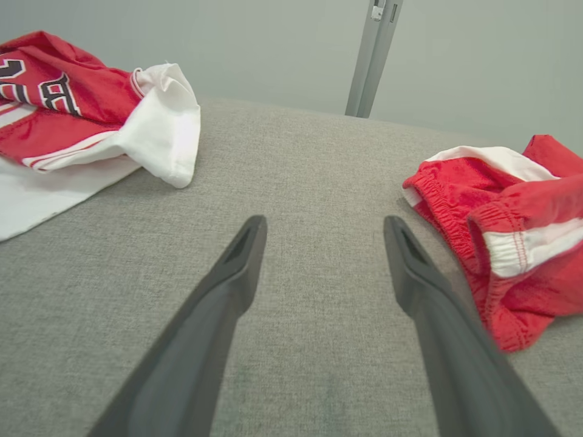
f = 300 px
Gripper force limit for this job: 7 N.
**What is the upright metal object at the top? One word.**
Post

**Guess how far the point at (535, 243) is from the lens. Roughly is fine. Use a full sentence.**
From where the picture was taken, the point at (535, 243) is about 147 millimetres away.

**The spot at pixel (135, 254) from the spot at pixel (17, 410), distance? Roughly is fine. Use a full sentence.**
The real-world distance between the spot at pixel (135, 254) and the spot at pixel (17, 410) is approximately 92 millimetres.

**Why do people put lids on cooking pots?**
To keep heat and steam in

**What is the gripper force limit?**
The gripper force limit is 7 N.

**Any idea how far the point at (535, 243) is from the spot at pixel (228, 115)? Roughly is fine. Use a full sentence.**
Measured in 3D, the distance from the point at (535, 243) to the spot at pixel (228, 115) is 333 millimetres.

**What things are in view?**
Two red and white garments, gripper fingers, grey surface, metal post

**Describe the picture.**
Two dark gripper fingers reach over a grey fabric-like surface with a crumpled red and white garment on each side.

